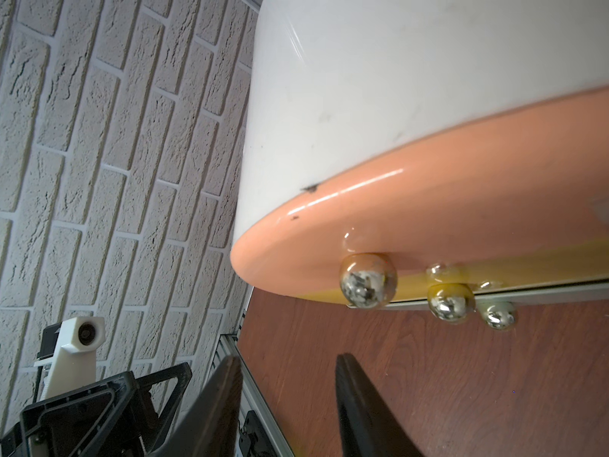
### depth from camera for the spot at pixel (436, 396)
Close to 10.4 inches.

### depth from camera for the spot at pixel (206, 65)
Close to 19.7 inches.

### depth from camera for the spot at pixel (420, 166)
Close to 1.9 inches.

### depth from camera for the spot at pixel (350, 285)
Close to 3.5 inches.

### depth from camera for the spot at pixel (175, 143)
Close to 19.5 inches.

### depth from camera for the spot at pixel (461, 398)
Close to 9.8 inches.

